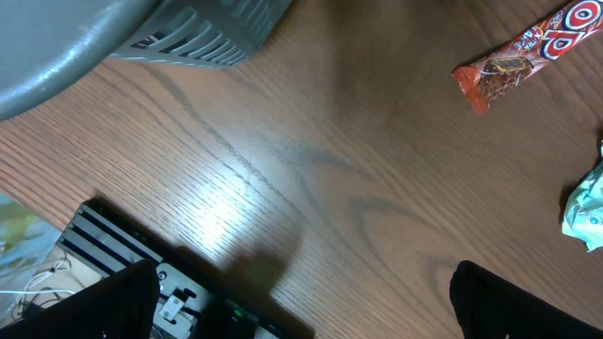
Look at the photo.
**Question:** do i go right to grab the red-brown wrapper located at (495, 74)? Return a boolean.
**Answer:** True

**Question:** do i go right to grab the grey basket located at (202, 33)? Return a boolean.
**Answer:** False

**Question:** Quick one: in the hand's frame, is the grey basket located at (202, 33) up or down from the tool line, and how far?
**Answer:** The gripper should go 6.7 centimetres up.

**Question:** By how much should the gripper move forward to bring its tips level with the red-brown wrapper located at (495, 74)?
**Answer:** Around 24.5 centimetres forward.

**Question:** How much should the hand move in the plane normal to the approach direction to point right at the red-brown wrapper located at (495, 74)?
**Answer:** It's 19.1 centimetres right and 2.4 centimetres up.

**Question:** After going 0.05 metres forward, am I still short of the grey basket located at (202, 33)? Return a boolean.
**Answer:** True

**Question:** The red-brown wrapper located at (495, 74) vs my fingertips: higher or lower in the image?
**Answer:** In the image, the red-brown wrapper located at (495, 74) appears higher than the fingertips.

